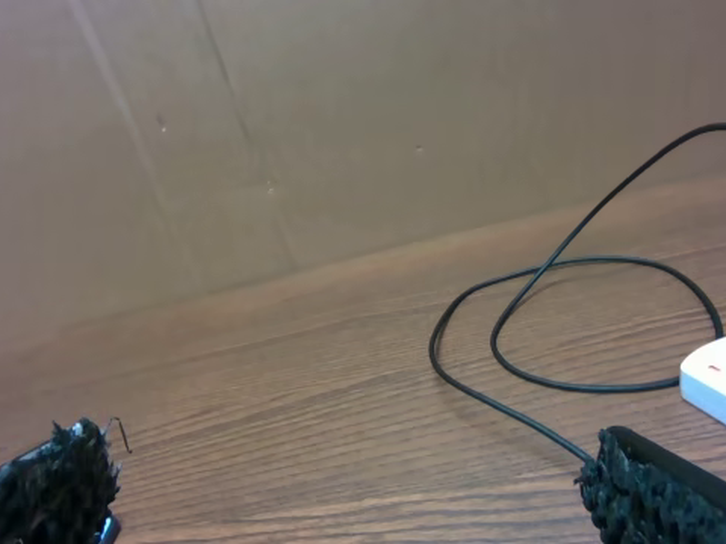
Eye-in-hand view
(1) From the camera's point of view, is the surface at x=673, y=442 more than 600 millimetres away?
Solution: No
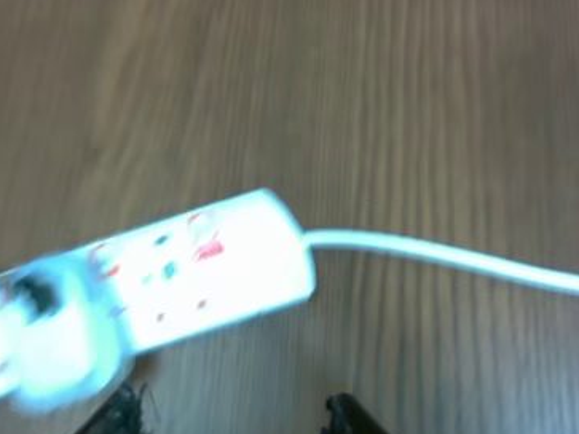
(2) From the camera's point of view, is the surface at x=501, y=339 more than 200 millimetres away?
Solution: Yes
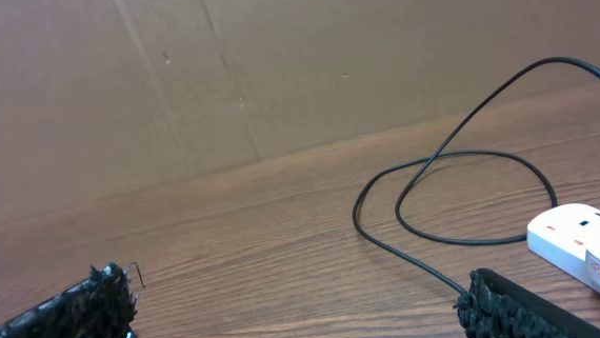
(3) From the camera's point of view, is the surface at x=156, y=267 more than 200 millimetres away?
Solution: Yes
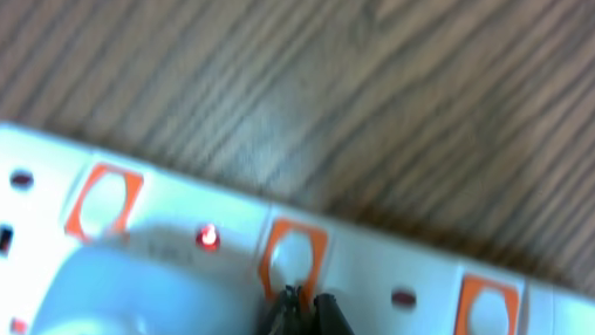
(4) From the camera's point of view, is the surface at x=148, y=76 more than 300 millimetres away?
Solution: No
